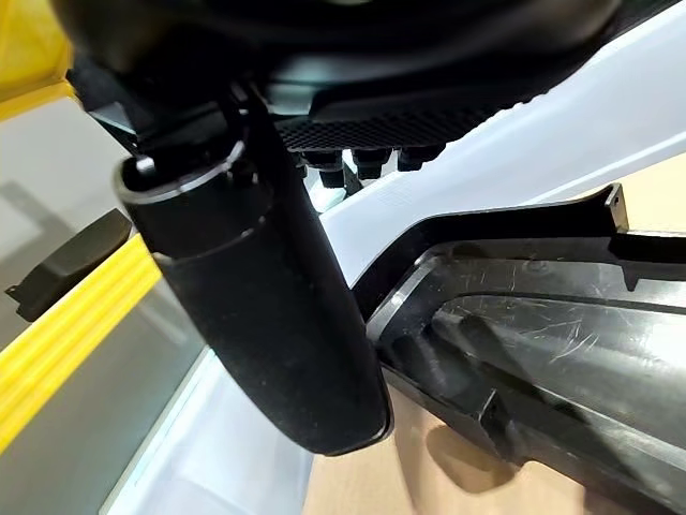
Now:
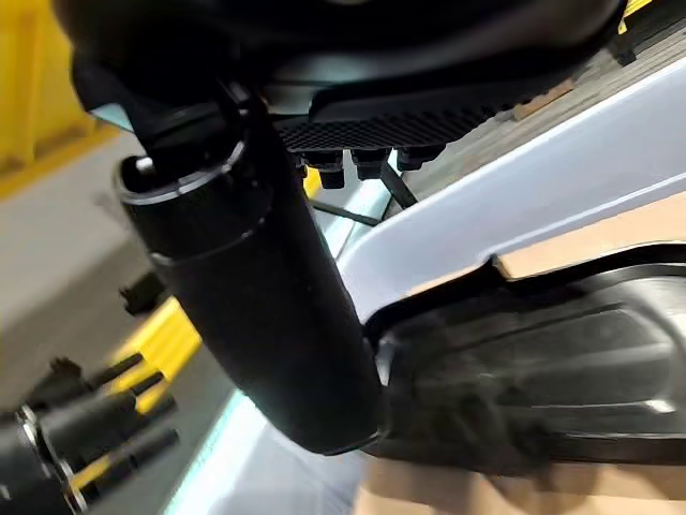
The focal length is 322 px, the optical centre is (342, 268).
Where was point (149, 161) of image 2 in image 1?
on the gripper
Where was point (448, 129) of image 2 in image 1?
on the gripper
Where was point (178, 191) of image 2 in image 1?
on the gripper
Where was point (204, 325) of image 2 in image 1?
on the gripper
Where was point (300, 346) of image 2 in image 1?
on the gripper
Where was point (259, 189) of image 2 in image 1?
on the gripper
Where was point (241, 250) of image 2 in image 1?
on the gripper
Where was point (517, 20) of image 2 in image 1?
on the gripper
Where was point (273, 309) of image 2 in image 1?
on the gripper
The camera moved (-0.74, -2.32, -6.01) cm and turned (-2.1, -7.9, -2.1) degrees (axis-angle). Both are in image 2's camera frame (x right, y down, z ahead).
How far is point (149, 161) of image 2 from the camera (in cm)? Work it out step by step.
In image 1: it moves with the camera, so can't triangulate
Depth by eye ≈ 5.8 cm
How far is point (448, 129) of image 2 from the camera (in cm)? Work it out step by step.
In image 1: it moves with the camera, so can't triangulate
Depth by eye ≈ 7.3 cm
